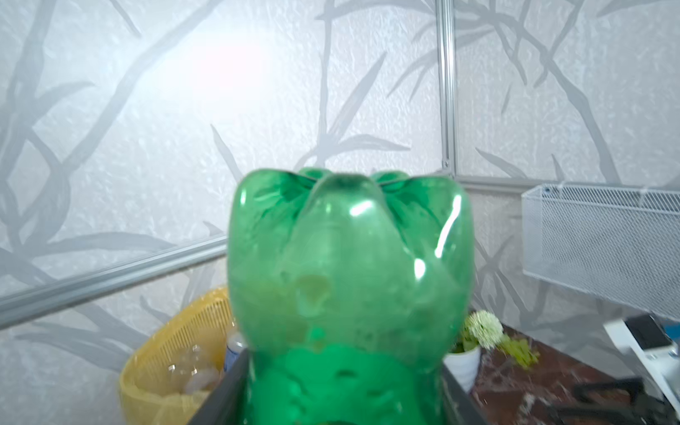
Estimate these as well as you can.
Point [653, 211] or point [34, 189]: which one is farther away from the camera?
Answer: point [653, 211]
Point [336, 54] or point [553, 304]: which one is farther away from the camera?
Answer: point [553, 304]
Point [627, 212] or point [582, 367]: which one is farther away from the camera?
Answer: point [582, 367]
Camera distance of point [482, 6]?
Answer: 0.682 meters
how far is it point [336, 54] to point [34, 189]
Answer: 0.578 meters
